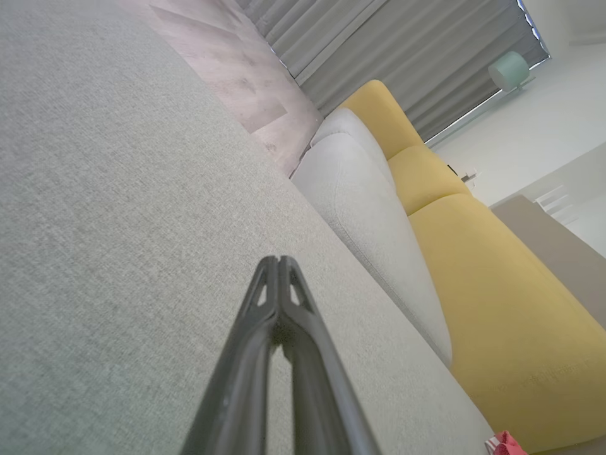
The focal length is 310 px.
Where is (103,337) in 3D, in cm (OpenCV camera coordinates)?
(-8.4, 4.6, 12.0)

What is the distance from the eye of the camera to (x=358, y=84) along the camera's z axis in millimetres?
3380

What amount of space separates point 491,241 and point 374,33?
2811mm

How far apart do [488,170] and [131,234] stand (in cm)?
248.7

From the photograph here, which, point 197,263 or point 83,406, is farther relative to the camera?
point 197,263

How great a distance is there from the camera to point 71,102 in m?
0.175

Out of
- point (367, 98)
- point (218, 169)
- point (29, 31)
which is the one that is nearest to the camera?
point (29, 31)

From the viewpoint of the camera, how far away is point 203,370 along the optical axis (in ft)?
0.488

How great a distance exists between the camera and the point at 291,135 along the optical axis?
202.8cm

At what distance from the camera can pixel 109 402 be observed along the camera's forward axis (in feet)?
0.360

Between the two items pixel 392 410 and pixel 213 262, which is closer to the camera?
pixel 213 262

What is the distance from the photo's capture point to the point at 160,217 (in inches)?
7.13

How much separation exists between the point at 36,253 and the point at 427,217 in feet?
5.465

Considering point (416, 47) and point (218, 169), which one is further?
point (416, 47)

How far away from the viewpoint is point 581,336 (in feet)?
2.451

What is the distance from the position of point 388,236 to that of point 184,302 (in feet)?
2.364

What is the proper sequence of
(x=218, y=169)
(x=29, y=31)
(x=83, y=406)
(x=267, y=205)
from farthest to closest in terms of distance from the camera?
(x=267, y=205) > (x=218, y=169) > (x=29, y=31) > (x=83, y=406)

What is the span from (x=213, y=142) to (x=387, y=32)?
3.534 metres

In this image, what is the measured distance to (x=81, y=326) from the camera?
0.378 ft

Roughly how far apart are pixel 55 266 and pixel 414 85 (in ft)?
12.307

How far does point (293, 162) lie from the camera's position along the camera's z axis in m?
1.767

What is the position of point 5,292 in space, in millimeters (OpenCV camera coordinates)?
(-109, 24, 100)

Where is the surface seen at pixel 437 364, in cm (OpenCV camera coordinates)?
(21.1, 21.5, 48.8)
